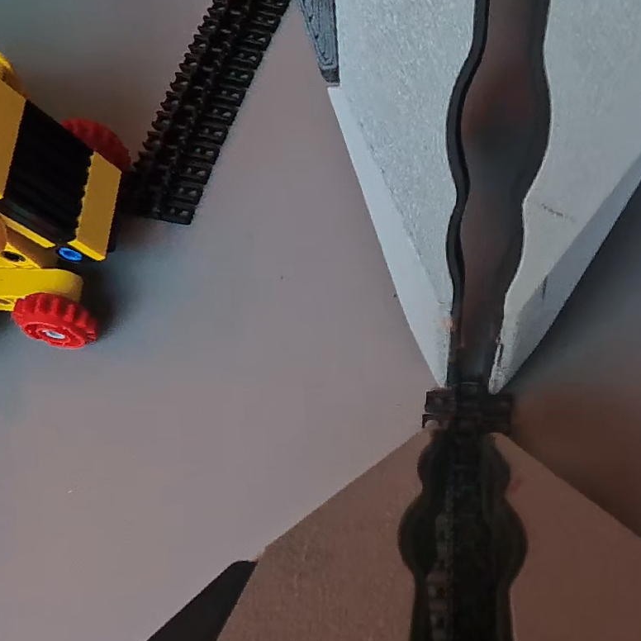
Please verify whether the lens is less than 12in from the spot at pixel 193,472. Yes.
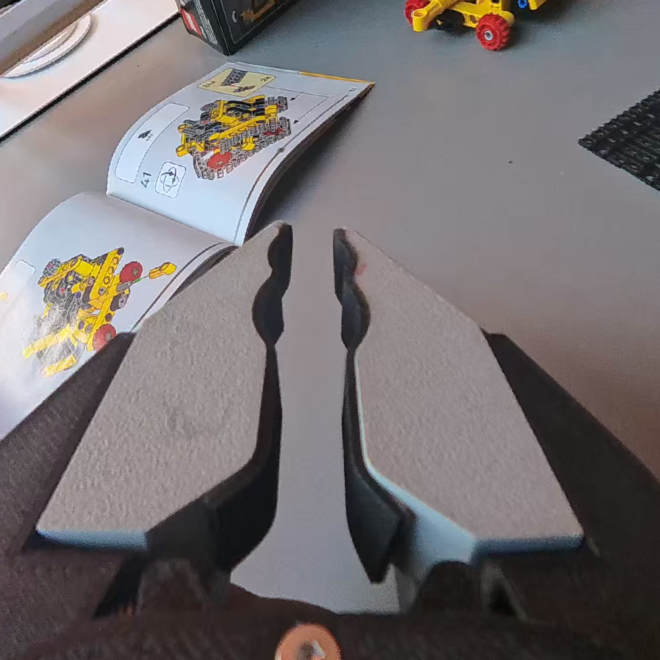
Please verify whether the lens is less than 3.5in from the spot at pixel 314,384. No.
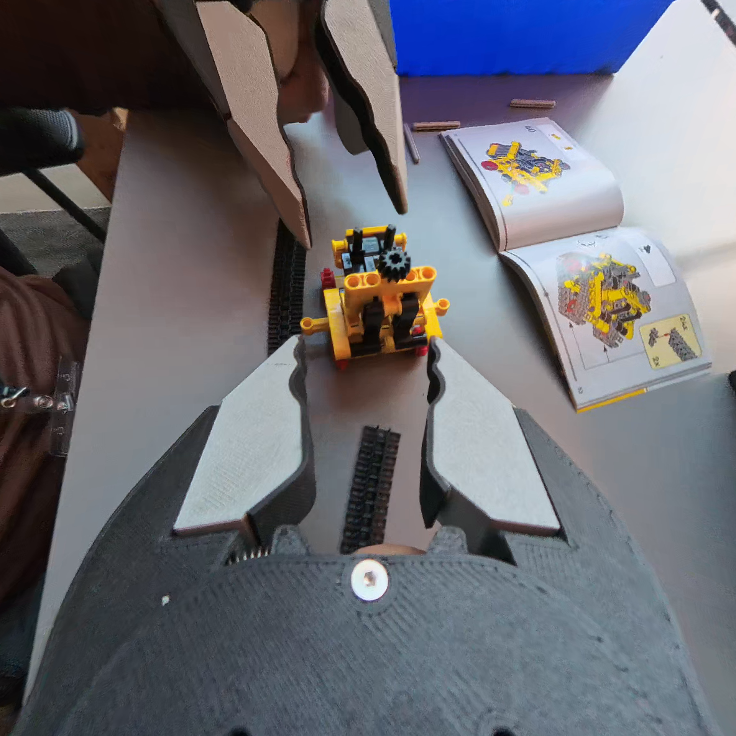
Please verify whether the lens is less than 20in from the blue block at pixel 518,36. Yes.
